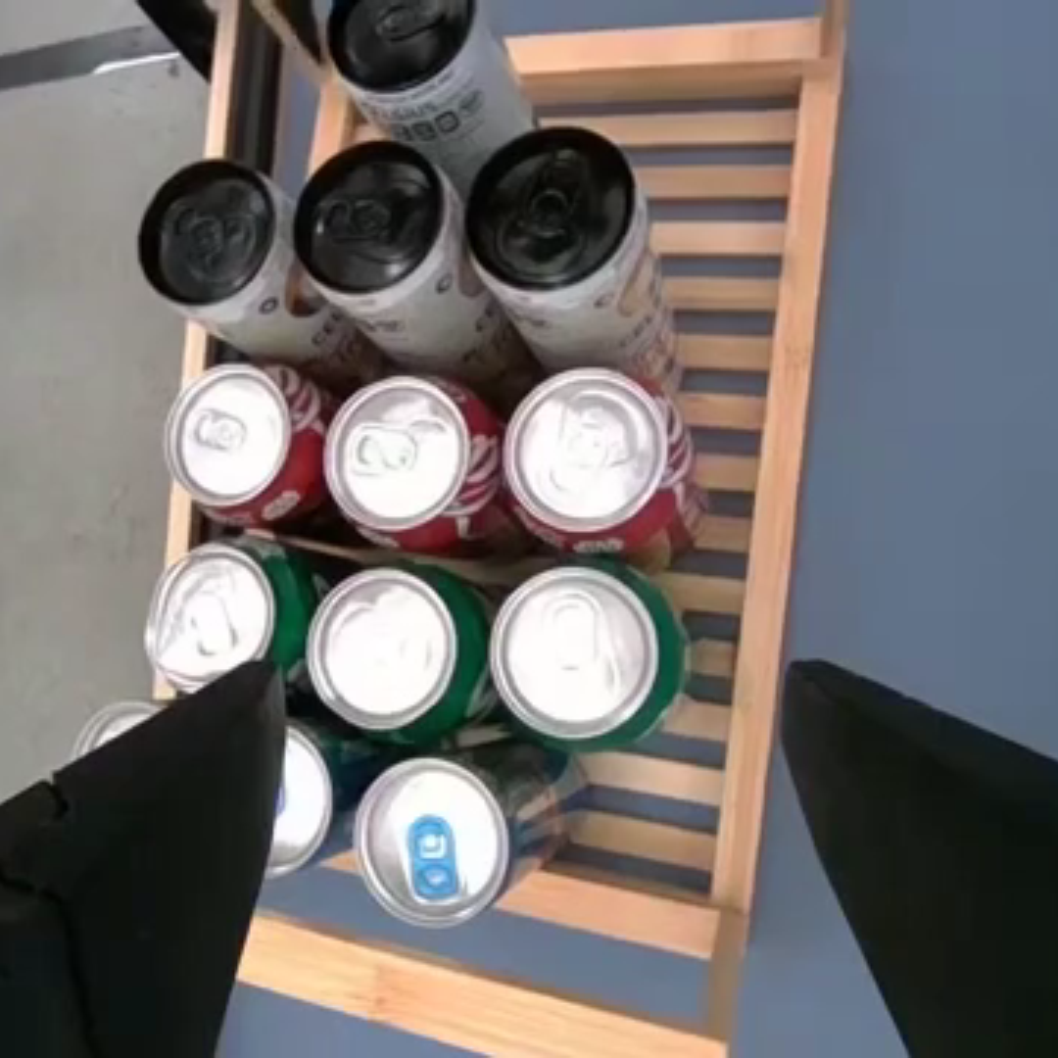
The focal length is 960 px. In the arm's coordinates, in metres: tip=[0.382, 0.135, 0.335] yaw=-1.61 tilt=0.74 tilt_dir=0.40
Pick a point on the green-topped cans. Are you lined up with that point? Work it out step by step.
Green-topped cans: pixel (395, 648)
Going straight down, the gripper lands at: (751, 800)
Gap right in the image: about -0.101 m
Gap up in the image: about 0.047 m
Image right, in the arm's axes = (cos(yaw), sin(yaw)) = (cos(-1.61), sin(-1.61)) = (-0.039, -0.999)
Image up, in the arm's axes = (-sin(yaw), cos(yaw)) = (0.999, -0.039)
Move = gap right * image right + gap up * image up = -0.101 * (-0.039, -0.999) + 0.047 * (0.999, -0.039) = (0.051, 0.099) m
New position = tip + move = (0.382, 0.135) + (0.051, 0.099) = (0.433, 0.234) m
Distance to move = sqrt(0.051^2 + 0.099^2) = 0.111 m
Lined up (within 0.02 m)? 0.111 >= 0.02, so no
